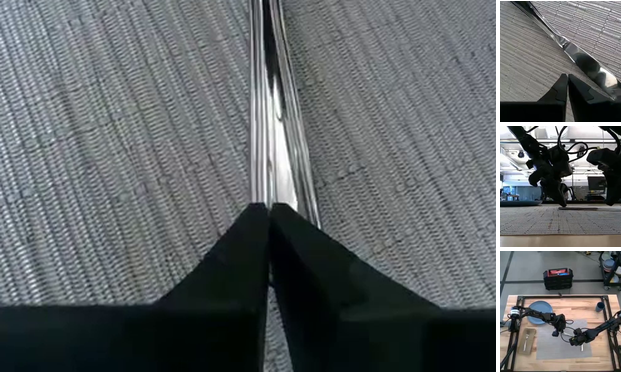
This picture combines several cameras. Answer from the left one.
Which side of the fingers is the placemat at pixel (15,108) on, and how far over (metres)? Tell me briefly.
Around 0.070 metres left.
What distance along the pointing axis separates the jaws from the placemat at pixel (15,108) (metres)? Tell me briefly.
Estimated 0.012 metres.
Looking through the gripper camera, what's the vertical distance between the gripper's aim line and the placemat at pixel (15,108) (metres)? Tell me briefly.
About 0.028 metres up.
